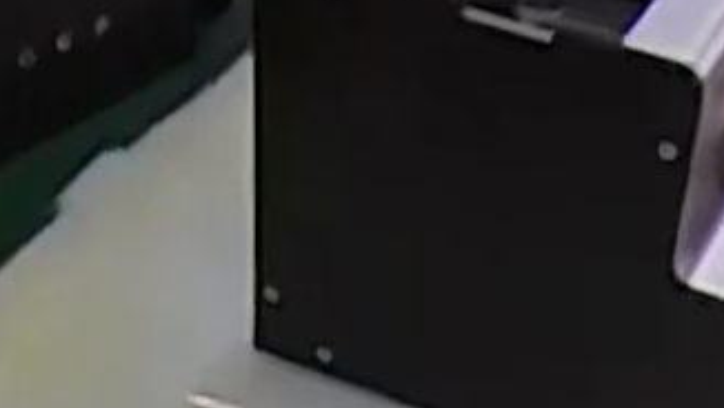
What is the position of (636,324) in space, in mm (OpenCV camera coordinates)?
(73, 32, 466)

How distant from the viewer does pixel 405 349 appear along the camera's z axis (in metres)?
0.507

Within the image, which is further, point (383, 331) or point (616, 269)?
point (383, 331)

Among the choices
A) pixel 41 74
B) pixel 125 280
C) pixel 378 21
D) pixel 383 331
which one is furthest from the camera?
pixel 41 74

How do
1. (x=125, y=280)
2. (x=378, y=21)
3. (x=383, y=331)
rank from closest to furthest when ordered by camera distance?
1. (x=378, y=21)
2. (x=383, y=331)
3. (x=125, y=280)

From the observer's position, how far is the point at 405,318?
0.497 metres

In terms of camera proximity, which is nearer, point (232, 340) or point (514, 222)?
point (514, 222)

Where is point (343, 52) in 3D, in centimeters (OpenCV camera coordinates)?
(-0.5, -4.0, 46.4)

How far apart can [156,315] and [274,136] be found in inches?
3.61

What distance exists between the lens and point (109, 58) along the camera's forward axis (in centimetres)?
67.9

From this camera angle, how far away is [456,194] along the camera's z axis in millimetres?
459

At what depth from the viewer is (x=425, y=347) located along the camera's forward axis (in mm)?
502

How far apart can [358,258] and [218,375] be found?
7.3cm

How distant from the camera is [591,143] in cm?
43.4

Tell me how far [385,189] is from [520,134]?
0.046 m

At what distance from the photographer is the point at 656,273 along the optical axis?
0.451 m

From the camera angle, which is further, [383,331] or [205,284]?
[205,284]

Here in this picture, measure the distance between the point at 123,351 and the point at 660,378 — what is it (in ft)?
0.536

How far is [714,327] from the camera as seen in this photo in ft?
1.493

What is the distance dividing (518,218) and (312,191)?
6.0 centimetres

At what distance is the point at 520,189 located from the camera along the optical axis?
449 mm

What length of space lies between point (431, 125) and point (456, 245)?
3.7 cm

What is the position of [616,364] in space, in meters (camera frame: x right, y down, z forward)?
(0.070, 0.044, 0.478)
